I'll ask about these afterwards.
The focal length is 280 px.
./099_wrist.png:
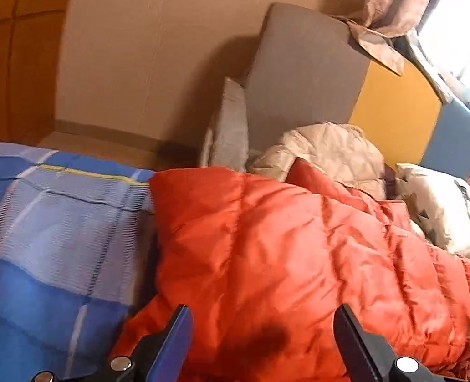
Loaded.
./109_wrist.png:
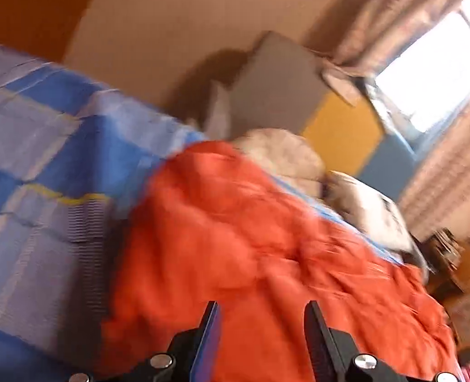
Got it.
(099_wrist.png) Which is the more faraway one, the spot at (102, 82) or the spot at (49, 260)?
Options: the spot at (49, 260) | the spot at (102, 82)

the spot at (102, 82)

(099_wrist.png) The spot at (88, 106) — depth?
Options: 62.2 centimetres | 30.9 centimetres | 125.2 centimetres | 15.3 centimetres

125.2 centimetres

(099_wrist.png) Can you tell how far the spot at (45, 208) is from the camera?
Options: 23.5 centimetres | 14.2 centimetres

23.5 centimetres

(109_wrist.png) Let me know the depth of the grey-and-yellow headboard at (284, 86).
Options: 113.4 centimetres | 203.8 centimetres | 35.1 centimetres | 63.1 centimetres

113.4 centimetres

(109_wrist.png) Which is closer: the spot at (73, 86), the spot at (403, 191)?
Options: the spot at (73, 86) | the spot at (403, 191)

the spot at (73, 86)

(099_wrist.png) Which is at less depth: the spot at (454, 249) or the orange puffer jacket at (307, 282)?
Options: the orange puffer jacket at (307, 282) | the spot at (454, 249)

the orange puffer jacket at (307, 282)

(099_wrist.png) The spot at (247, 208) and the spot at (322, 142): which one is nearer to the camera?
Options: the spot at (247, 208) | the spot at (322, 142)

the spot at (247, 208)

